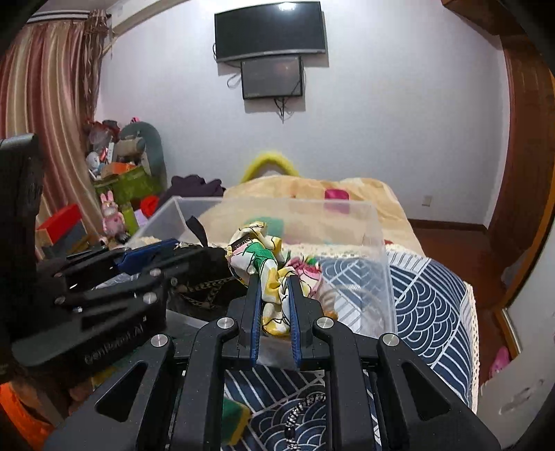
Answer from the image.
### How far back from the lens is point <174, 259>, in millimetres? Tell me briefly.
From the lens, point <174, 259> is about 129 millimetres away.

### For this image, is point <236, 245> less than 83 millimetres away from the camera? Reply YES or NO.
NO.

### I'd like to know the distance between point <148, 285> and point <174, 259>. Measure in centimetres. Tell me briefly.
The distance of point <148, 285> from point <174, 259> is about 3.6 centimetres.

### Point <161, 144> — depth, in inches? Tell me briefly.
The camera sees point <161, 144> at a depth of 58.7 inches.

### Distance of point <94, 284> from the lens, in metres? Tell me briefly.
Point <94, 284> is at a depth of 0.116 metres.

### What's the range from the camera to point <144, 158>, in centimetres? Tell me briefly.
The camera is separated from point <144, 158> by 141.6 centimetres.

